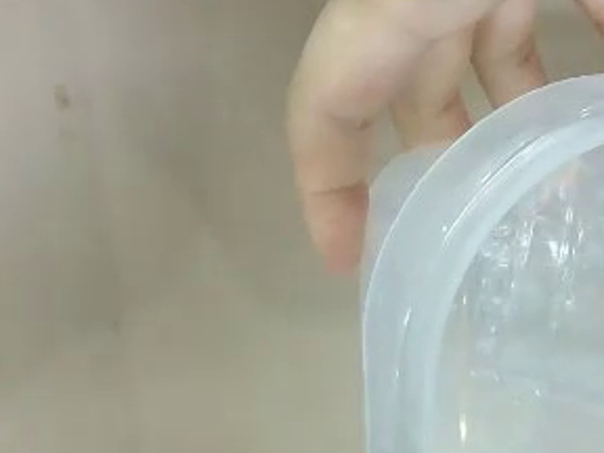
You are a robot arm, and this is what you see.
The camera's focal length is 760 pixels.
Give the depth of the point at [594, 439] relative to the camera.
A: 107.8 cm
B: 63.5 cm
C: 22.0 cm
D: 37.4 cm
C
What's the straight distance from the point at [242, 189] over to the point at [267, 208]? Measure in cm.
1.3 cm
For this image, determine the depth of the point at [311, 451].
A: 32.4 cm
B: 9.7 cm
C: 59.1 cm
D: 17.8 cm
A
At what distance from the camera does the point at [110, 66] appear?
A: 13.8 cm
B: 28.2 cm
C: 6.8 cm
B
I'd like the distance from the camera to the point at [242, 189].
A: 16.6 cm
B: 29.8 cm
C: 53.4 cm
B
How far away from the viewer does the point at [227, 225] sit?
A: 7.9 cm
B: 15.4 cm
C: 30.0 cm
D: 4.1 cm
C
